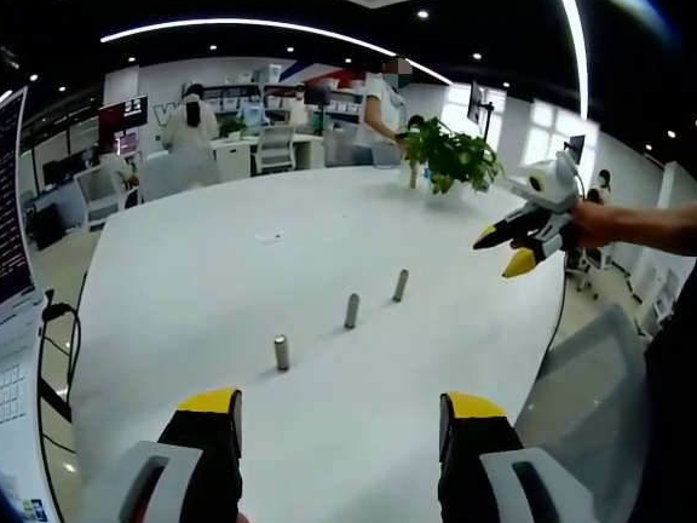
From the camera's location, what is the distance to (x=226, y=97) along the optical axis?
419.0 cm

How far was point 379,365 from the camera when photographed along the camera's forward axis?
309mm

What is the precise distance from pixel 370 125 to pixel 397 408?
1595mm

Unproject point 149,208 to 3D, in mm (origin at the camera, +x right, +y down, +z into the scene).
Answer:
(-728, -208, 718)

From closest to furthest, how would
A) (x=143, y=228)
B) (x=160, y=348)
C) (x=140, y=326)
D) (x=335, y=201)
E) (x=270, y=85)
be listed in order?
(x=160, y=348), (x=140, y=326), (x=143, y=228), (x=335, y=201), (x=270, y=85)

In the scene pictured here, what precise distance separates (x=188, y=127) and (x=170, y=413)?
2.434 metres

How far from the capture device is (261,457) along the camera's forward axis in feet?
0.619

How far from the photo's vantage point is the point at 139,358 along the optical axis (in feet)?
0.820

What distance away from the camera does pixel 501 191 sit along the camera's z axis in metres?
1.551

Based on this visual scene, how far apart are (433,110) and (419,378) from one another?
6.734 metres

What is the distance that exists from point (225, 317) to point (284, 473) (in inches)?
9.57

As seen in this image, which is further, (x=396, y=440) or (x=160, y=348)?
(x=160, y=348)

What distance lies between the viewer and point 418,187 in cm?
116.9

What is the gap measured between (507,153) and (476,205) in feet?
16.404

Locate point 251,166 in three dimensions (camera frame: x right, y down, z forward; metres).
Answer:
(-1.167, -1.162, 2.789)

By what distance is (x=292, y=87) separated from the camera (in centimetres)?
486.4

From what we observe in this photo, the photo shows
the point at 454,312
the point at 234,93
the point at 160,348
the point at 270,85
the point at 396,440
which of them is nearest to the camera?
the point at 396,440

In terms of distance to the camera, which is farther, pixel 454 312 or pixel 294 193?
pixel 294 193

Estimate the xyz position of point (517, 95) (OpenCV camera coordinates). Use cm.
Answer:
(378.9, -384.5, 392.1)

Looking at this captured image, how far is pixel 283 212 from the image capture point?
0.711 metres

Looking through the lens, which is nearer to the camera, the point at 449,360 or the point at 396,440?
the point at 396,440

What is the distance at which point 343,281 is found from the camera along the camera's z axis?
456mm

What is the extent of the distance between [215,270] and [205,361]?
0.214 metres
